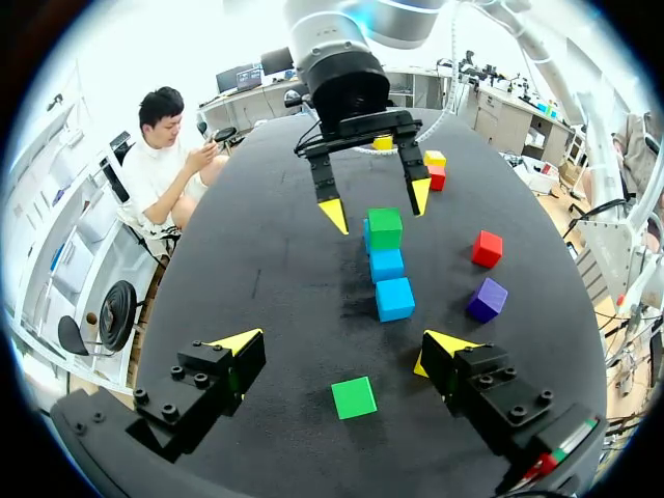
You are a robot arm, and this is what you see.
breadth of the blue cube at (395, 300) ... 1.3 inches
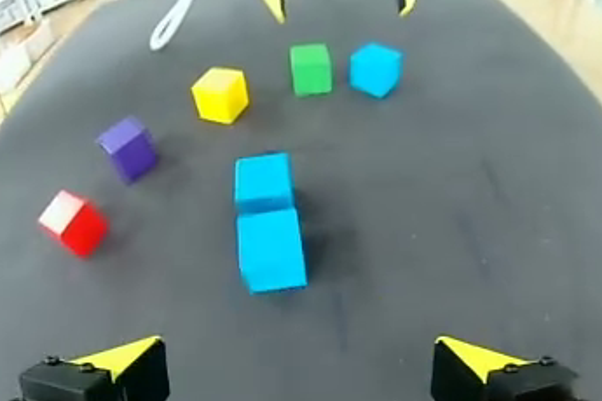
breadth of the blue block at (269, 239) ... 1.1 inches
